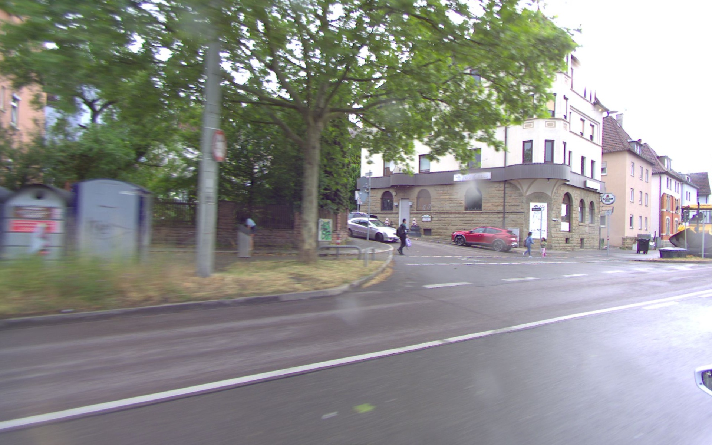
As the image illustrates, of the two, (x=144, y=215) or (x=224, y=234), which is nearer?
(x=144, y=215)

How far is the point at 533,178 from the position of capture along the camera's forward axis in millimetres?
26347

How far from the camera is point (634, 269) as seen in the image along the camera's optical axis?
14.0 meters

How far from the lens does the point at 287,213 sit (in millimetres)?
16477

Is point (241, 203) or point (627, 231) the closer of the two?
point (241, 203)

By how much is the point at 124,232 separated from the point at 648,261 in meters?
22.2

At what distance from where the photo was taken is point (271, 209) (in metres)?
16.2

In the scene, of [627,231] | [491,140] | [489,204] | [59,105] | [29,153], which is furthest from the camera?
[627,231]

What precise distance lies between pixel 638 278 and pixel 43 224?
49.8 ft

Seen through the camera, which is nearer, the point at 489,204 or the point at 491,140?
the point at 491,140

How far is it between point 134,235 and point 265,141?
28.8ft

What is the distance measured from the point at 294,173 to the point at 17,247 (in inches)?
469

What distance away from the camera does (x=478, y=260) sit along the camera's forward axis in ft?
49.0

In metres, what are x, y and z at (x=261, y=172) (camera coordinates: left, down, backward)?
(3.94, -2.03, -14.82)

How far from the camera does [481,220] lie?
28.9 meters

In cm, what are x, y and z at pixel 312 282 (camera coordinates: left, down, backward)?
(94, 112, -747)

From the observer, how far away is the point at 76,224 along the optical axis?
6.71 meters

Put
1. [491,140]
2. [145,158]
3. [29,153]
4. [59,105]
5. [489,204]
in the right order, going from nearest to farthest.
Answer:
[59,105], [491,140], [29,153], [145,158], [489,204]

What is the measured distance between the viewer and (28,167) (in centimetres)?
1247

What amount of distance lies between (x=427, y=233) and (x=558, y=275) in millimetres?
20200

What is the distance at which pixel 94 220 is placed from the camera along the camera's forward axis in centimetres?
688

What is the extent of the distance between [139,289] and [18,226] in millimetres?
2778

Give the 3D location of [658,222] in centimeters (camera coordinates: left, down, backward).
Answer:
(-4101, -33, -4990)
